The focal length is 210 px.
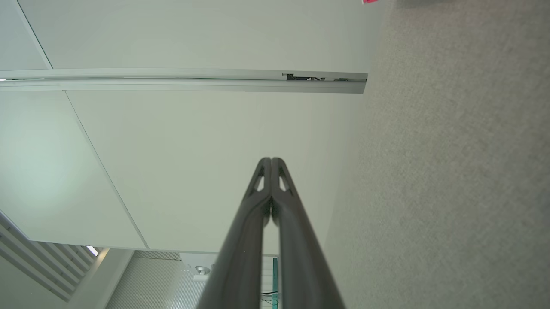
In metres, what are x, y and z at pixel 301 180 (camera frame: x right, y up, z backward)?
(0.118, -0.126, -0.896)

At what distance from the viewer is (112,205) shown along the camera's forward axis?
101.5 cm

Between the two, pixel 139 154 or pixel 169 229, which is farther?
pixel 169 229

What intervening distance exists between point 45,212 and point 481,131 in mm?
1690

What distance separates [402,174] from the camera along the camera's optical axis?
0.232m

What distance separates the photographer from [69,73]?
0.663 m

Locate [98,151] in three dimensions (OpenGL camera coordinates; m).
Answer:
(-0.711, -0.003, -0.839)

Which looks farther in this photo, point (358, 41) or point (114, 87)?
point (114, 87)

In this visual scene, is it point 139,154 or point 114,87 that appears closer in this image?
point 114,87

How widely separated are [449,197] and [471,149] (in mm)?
44

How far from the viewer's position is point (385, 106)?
28.1 centimetres

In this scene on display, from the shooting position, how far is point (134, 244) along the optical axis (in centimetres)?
117.8

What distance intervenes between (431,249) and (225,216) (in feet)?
3.194

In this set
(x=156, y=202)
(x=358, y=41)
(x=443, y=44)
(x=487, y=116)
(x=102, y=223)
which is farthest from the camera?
(x=102, y=223)

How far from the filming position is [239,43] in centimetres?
59.9

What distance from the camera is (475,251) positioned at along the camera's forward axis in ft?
0.473

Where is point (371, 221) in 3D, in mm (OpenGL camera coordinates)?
(142, -102, -303)

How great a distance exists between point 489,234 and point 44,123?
1.216m

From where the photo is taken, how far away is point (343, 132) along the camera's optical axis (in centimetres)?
75.4

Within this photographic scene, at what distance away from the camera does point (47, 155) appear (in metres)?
0.853

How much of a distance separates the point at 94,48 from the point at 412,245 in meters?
0.897

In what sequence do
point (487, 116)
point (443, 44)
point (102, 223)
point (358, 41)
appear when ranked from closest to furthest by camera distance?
point (487, 116), point (443, 44), point (358, 41), point (102, 223)

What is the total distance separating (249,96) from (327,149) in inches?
13.76
